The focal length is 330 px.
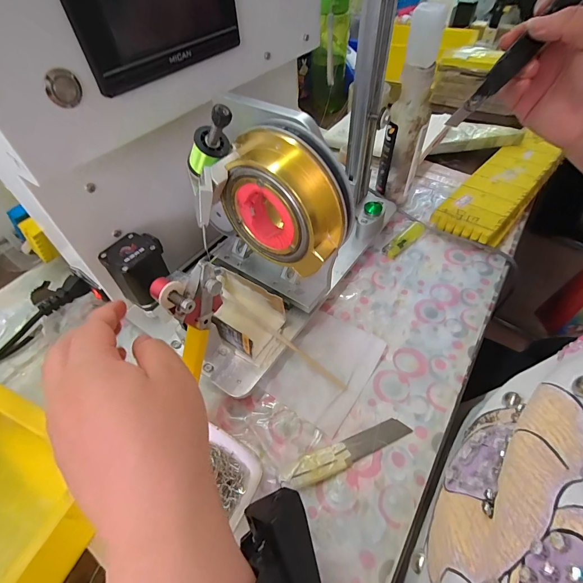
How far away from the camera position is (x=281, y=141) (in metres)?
0.231

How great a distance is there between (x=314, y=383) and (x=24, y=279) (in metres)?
0.404

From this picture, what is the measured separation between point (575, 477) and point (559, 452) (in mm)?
17

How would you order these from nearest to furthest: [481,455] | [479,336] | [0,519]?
[481,455]
[0,519]
[479,336]

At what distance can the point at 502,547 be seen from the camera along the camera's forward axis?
14.9 cm

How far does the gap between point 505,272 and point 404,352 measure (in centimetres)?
17.4

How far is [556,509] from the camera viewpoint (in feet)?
0.461

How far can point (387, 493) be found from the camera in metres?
0.267

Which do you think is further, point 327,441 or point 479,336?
point 479,336

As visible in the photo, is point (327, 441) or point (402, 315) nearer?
point (327, 441)

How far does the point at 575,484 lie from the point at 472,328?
0.234 meters

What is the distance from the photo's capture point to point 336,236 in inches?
10.30

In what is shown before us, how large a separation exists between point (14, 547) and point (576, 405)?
0.399 metres

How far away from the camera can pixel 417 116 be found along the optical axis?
426 millimetres

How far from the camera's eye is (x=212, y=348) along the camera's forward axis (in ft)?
1.062

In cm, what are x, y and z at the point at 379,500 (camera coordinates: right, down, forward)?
(7.1, 16.9, 26.5)

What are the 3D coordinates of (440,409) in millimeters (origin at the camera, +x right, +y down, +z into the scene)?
(141, 111, 309)

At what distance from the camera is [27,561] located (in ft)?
0.681

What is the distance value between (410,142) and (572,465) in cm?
42.1

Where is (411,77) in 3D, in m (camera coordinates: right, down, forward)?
(0.143, -0.253, 0.388)

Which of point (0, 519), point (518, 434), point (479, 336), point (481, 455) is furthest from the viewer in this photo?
point (479, 336)

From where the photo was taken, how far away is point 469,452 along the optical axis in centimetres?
24.1

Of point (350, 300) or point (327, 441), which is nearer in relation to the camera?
point (327, 441)
